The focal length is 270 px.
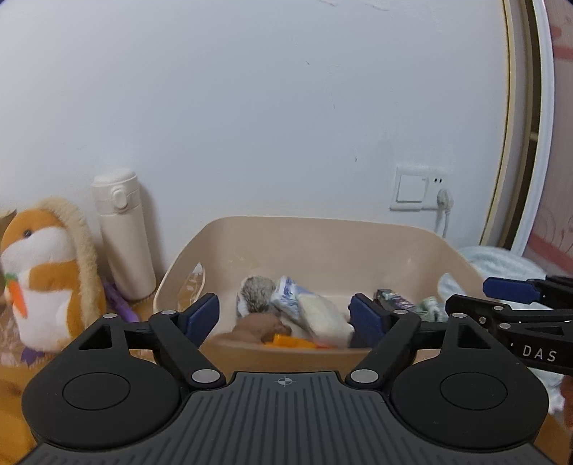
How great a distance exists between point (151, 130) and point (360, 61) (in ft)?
1.123

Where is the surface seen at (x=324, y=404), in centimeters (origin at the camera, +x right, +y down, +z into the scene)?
(0.9, 3.8, 5.1)

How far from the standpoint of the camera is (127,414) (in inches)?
1.64

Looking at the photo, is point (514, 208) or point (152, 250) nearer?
point (152, 250)

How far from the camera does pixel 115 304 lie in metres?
0.319

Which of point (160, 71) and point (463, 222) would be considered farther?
point (463, 222)

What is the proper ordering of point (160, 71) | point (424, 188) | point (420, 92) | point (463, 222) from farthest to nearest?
point (463, 222), point (424, 188), point (420, 92), point (160, 71)

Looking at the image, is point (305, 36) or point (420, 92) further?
point (420, 92)

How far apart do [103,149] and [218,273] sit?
256mm

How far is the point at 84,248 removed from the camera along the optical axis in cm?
23.7

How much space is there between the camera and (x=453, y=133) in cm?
46.5

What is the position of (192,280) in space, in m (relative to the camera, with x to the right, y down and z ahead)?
(-0.102, 0.052, 0.278)

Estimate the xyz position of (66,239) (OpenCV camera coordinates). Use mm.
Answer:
(-244, 7, 226)

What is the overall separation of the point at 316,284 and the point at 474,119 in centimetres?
51.7

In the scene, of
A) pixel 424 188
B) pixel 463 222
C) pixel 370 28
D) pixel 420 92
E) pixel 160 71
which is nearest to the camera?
pixel 160 71

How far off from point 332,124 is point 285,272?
9.46 inches

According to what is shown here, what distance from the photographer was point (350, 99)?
1.274 ft

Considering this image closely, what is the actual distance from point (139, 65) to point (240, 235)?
0.290 m

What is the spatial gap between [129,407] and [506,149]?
837 millimetres

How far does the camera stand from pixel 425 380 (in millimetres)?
54

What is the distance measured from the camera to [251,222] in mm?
342

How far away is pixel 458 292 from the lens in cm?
26.3

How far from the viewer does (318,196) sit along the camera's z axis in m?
0.445
